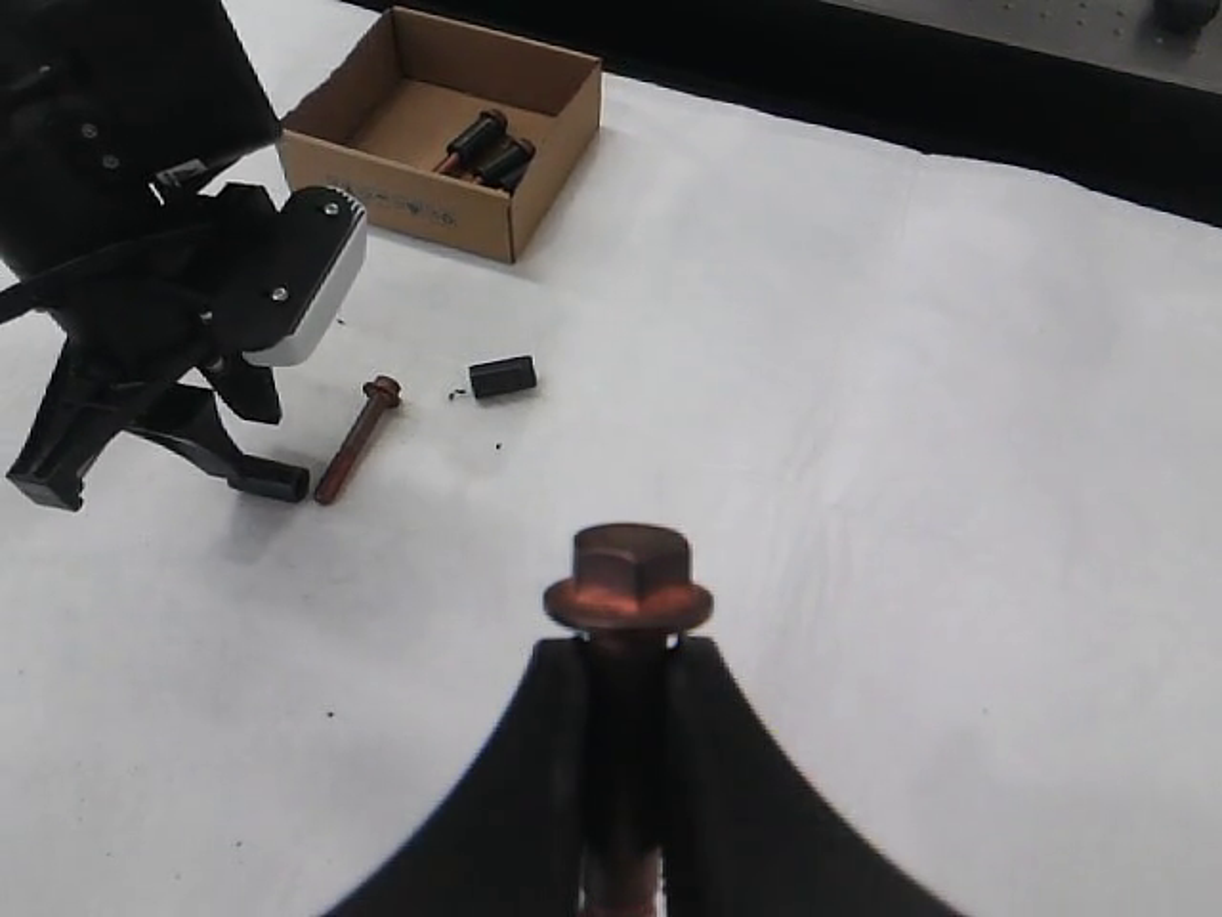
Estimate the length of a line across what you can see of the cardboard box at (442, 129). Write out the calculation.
Physical size ≈ 16.9 cm
Edge pixels: (310, 91), (574, 168)
Apparent size = √((574 − 310)² + (168 − 91)²) = 275 px
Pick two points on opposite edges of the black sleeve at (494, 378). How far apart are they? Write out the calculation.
Physical size ≈ 3.5 cm
Edge pixels: (470, 383), (534, 371)
Apparent size = √((534 − 470)² + (383 − 371)²) = 65 px
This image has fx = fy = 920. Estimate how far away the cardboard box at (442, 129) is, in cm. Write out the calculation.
Depth = focal length × physical size ÷ apparent size = 920 × 16.9 ÷ 275 = 56.5 cm
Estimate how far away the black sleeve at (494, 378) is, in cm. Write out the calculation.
Depth = focal length × physical size ÷ apparent size = 920 × 3.5 ÷ 65 = 49.5 cm
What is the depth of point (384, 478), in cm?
47.5
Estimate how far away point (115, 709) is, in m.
0.404
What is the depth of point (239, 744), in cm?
39.7
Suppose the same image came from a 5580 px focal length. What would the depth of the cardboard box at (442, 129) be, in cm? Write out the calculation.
Depth = focal length × physical size ÷ apparent size = 5580 × 16.9 ÷ 275 = 342.9 cm
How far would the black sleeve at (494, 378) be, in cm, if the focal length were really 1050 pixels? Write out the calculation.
Depth = focal length × physical size ÷ apparent size = 1050 × 3.5 ÷ 65 = 56.5 cm
